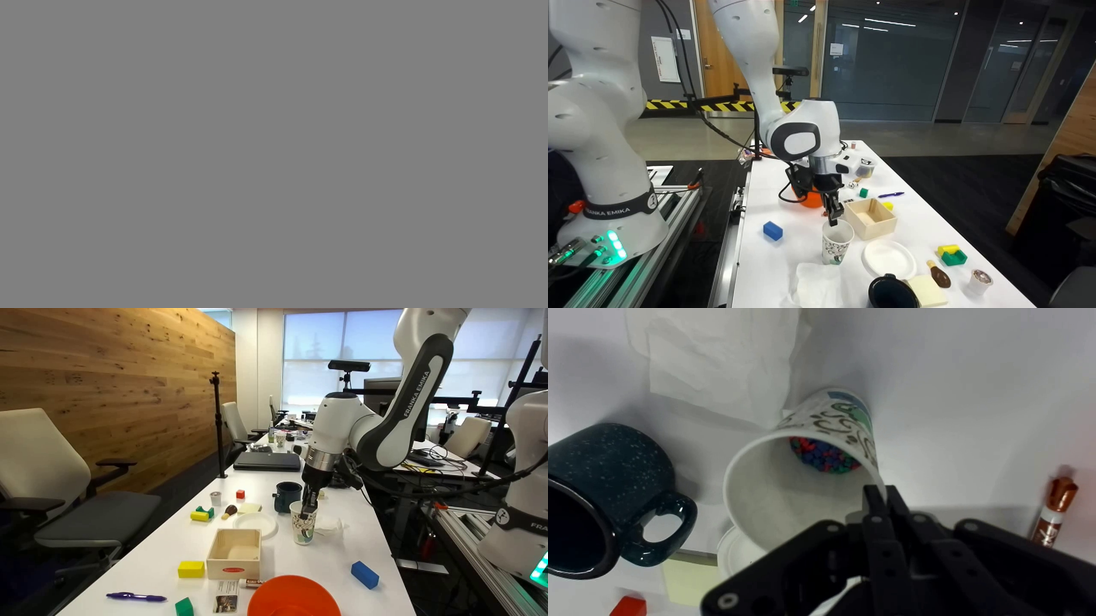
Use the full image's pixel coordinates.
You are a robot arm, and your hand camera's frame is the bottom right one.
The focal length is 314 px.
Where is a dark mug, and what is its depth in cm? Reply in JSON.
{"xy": [613, 474], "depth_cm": 24.4}
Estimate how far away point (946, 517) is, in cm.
28.8
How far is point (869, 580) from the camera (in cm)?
8.6
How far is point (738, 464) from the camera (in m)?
0.16
